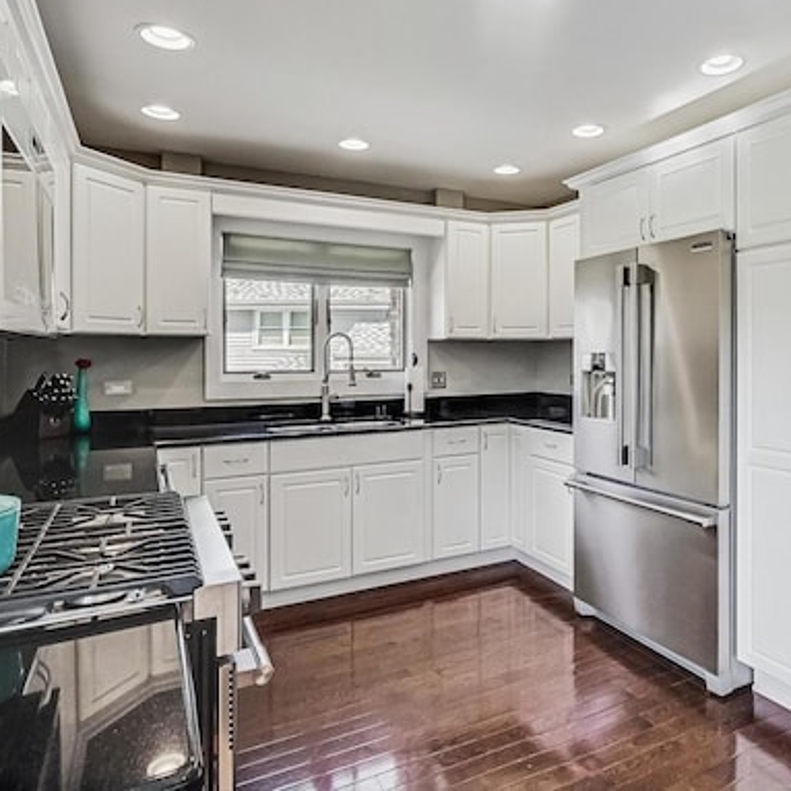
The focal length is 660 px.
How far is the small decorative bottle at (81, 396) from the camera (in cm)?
327.9
